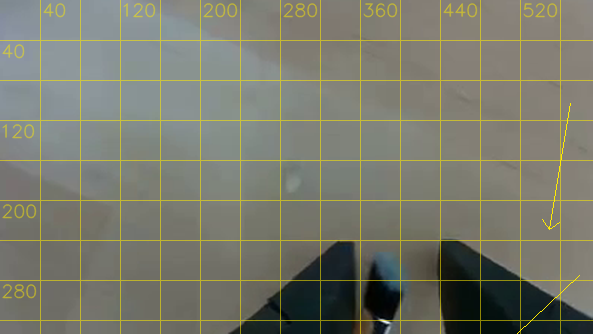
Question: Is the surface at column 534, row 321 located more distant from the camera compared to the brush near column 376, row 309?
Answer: No

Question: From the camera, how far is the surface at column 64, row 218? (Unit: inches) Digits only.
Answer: 4.3

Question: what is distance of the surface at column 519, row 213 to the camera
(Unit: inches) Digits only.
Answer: 4.1

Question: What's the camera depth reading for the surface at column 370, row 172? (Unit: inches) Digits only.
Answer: 4.1

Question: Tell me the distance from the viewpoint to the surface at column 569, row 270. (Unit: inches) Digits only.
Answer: 4.1

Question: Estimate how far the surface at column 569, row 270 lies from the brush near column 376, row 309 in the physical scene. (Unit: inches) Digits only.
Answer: 1.8

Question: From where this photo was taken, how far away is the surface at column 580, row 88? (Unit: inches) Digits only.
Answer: 4.0

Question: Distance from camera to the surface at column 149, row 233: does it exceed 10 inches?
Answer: No

